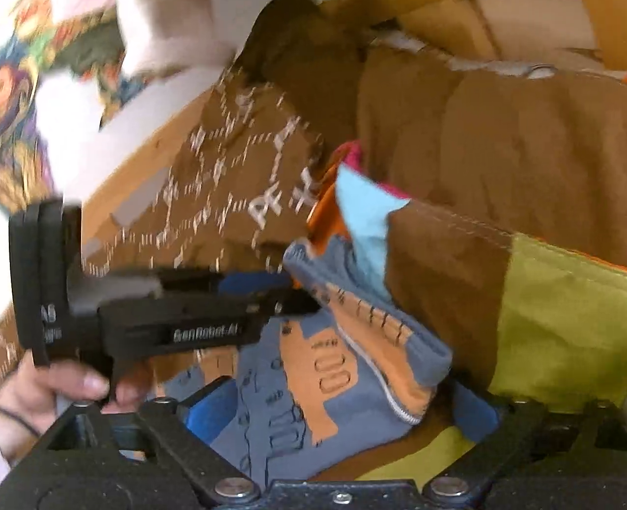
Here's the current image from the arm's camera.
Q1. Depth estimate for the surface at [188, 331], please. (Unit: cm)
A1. approximately 17.7 centimetres

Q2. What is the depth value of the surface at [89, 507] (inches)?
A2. approximately 1.6 inches

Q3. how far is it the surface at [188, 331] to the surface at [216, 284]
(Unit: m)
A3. approximately 0.073 metres

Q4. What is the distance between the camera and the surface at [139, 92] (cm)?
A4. approximately 59.8 centimetres

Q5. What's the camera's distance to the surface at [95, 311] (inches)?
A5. approximately 6.5 inches

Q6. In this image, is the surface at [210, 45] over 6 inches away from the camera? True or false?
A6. true

